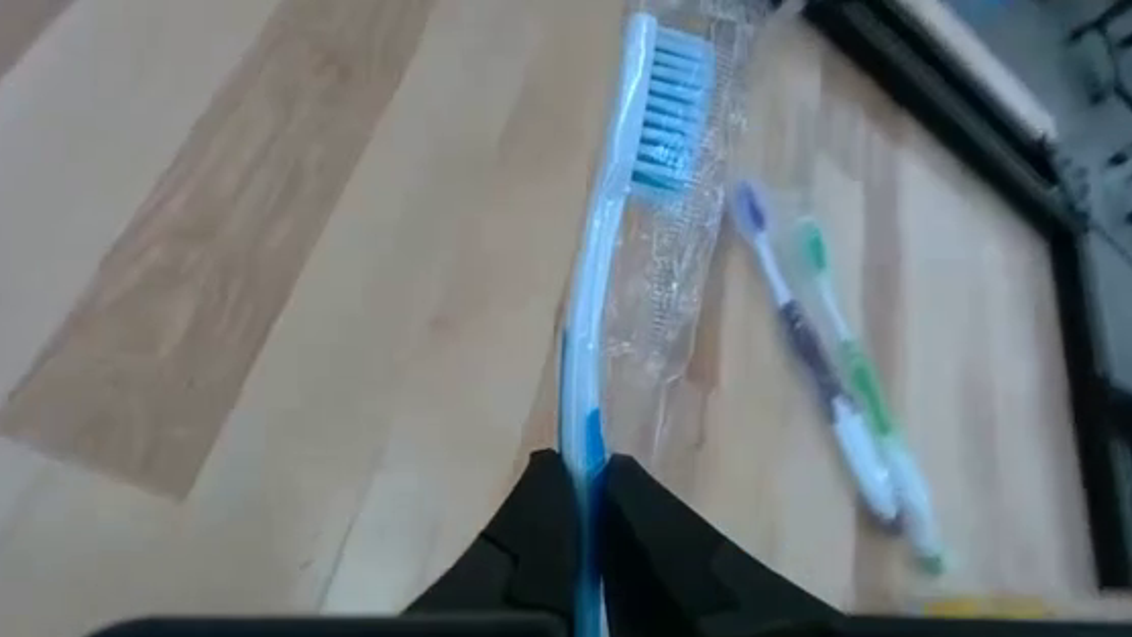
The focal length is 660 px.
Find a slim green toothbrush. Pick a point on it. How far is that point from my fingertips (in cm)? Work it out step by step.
Where the fingertips would meet: pixel (585, 482), depth ≈ 10.9 cm
Slim green toothbrush: pixel (858, 369), depth ≈ 32.6 cm
Forward = object depth − fingertip depth = 32.6 − 10.9 = 21.7 cm
Right of the fingertips ≈ 15.6 cm
Down from the fingertips ≈ -1.9 cm
Straight-line distance = √(forward² + right² + down²) = √(21.7² + 15.6² + (-1.9)²) = 26.8 cm
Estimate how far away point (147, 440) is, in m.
0.170
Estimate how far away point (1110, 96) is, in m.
3.876
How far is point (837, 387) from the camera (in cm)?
31.2
